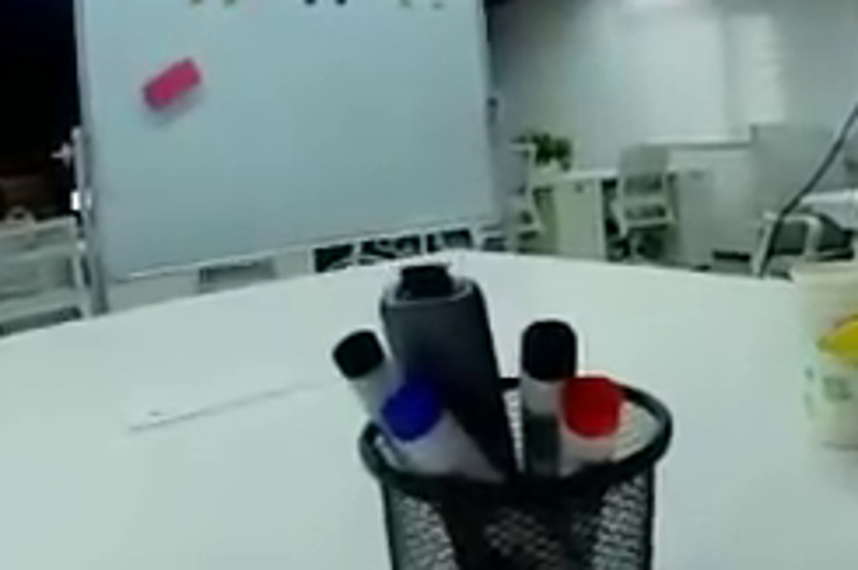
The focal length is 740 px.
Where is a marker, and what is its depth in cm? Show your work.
Location: (593, 400)
Edge pixels: (593, 375), (593, 463)
Apparent size = 463 − 375 = 88 px
True size ≈ 2.1 cm
Depth = focal length × true size ÷ apparent size = 740 × 2.1 ÷ 88 = 17.7 cm
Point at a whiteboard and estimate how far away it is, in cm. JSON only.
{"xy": [327, 127], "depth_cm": 146.3}
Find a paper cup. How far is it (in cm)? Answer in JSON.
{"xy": [849, 400], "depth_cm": 36.0}
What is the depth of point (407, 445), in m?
0.173
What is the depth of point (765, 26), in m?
4.629
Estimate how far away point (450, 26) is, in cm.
155.8
